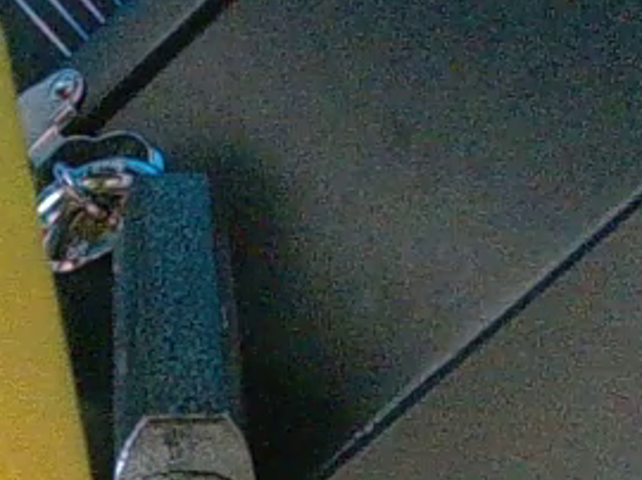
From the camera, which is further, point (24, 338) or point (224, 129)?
point (224, 129)

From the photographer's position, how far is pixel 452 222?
0.402 ft

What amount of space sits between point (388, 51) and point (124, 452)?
7.7cm

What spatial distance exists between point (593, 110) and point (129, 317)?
0.06 metres

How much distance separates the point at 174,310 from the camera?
0.10 metres

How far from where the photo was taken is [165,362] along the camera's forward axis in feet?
0.31

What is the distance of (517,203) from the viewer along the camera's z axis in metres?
0.12

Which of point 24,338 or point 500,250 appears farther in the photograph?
point 500,250

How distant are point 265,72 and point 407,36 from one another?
0.073 ft

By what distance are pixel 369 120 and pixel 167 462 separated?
0.06 metres

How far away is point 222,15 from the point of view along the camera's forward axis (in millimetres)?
160

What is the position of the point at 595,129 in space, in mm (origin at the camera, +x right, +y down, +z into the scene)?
(33, -13, 124)

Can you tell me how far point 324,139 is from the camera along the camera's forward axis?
0.14m

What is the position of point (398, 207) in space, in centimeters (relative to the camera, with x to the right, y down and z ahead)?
(1.0, -0.4, 12.6)

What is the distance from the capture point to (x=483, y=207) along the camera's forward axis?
122 mm

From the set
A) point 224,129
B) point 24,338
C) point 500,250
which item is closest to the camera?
point 24,338

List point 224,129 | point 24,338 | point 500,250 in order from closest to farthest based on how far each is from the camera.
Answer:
1. point 24,338
2. point 500,250
3. point 224,129

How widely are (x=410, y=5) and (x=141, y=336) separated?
7.2 cm

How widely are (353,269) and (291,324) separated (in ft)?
0.04

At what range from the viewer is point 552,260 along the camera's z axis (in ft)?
0.38

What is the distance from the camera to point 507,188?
123mm

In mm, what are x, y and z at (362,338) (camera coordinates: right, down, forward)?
(5, 12, 117)
